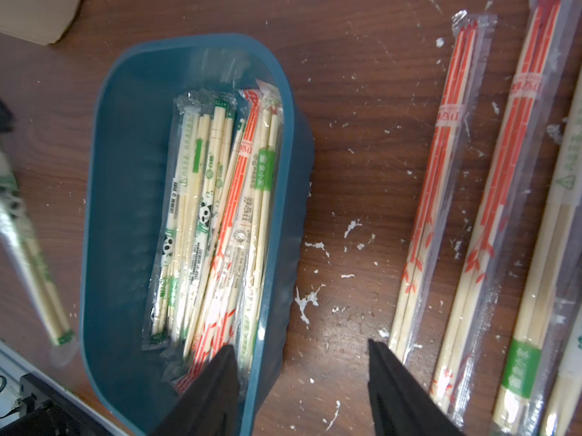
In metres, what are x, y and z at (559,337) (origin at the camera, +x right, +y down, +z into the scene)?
(0.148, 0.062, 0.135)

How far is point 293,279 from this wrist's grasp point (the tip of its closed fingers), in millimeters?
90

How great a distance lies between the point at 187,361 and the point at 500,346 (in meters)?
0.233

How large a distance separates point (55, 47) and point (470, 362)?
22.21 inches

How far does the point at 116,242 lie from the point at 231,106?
5.72 inches

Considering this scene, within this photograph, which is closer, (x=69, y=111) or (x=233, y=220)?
(x=233, y=220)

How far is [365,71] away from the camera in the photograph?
0.591 feet

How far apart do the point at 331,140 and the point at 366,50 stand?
6.4cm

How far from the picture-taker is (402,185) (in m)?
0.169

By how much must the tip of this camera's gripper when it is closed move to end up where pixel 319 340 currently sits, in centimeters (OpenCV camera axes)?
(1.8, 3.7, 9.6)

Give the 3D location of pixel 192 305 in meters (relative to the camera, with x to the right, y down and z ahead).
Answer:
(-0.089, 0.075, 0.222)

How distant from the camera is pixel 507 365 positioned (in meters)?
0.144

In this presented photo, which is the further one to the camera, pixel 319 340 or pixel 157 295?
pixel 157 295

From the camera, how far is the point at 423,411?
6.5 cm

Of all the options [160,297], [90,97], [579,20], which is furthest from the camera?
[90,97]

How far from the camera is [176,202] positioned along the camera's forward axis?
0.224m

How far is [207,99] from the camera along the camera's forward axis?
0.203 m

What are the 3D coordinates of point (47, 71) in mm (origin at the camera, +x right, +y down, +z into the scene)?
(-344, -193, 345)

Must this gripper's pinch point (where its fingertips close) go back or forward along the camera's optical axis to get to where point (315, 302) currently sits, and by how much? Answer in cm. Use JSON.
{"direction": "forward", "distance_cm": 9.7}

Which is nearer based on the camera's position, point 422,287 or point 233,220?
point 422,287

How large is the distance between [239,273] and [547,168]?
8.11 inches

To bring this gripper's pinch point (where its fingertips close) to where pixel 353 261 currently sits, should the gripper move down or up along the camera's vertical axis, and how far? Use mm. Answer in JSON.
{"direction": "up", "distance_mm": 22}

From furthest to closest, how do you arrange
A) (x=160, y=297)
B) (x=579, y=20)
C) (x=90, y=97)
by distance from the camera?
(x=90, y=97)
(x=160, y=297)
(x=579, y=20)

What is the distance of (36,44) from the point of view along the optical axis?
359 millimetres

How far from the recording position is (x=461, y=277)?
0.153m

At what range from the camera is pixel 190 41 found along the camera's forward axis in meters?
0.145

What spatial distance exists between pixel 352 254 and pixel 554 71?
0.149 metres
